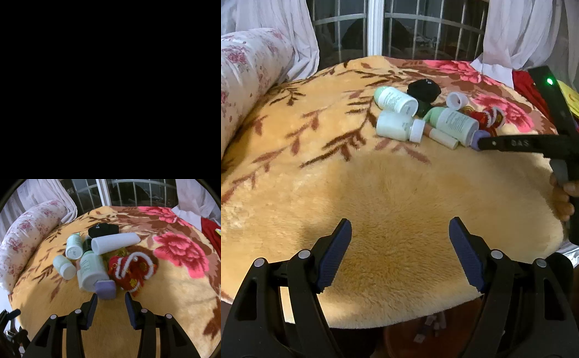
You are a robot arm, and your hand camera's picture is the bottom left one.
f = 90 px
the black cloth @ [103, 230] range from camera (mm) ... 189
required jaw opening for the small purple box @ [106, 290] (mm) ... 32
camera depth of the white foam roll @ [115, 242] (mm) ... 150
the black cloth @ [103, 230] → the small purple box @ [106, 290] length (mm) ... 148
